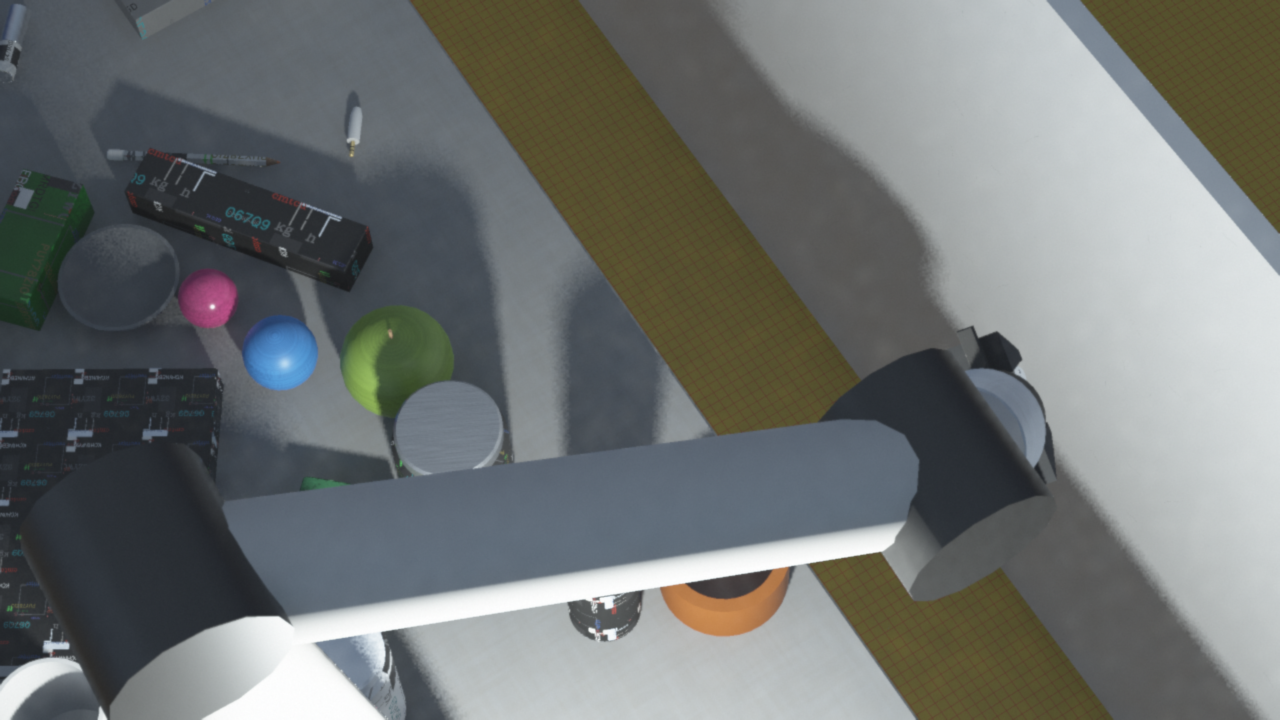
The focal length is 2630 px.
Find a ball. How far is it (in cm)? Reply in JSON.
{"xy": [208, 298], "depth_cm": 198.5}
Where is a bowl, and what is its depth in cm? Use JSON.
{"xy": [118, 277], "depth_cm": 203.9}
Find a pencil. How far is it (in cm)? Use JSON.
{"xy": [196, 158], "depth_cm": 208.2}
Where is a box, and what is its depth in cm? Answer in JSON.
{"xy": [38, 243], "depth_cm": 200.7}
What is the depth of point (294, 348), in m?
1.954
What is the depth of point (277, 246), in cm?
201.4
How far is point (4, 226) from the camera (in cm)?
201.5
